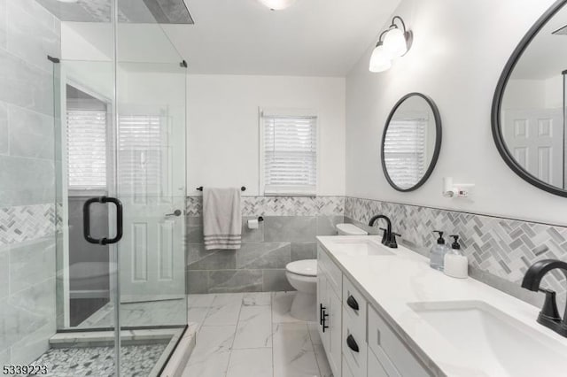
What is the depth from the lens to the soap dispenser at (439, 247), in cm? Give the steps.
Edges: (441, 230), (435, 269)
Real size across the view: about 18.1 cm
Size in pixels = sqrt((441 - 435)^2 + (269 - 230)^2) = 39 px
Focal length: about 240 px
Distance = focal length * real size / size in pixels = 240 * 18.1 / 39 = 111.4 cm
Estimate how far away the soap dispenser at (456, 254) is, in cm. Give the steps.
Edges: (455, 234), (455, 278)
Real size across the view: about 18.2 cm
Size in pixels = 278 - 234 = 44 px
Distance = focal length * real size / size in pixels = 240 * 18.2 / 44 = 99.3 cm
